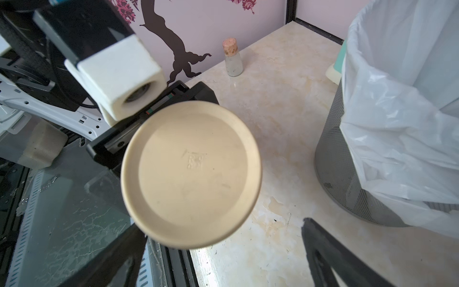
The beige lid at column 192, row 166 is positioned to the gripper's left.
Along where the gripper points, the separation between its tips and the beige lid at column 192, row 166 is 16 mm.
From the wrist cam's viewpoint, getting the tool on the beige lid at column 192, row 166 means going up.
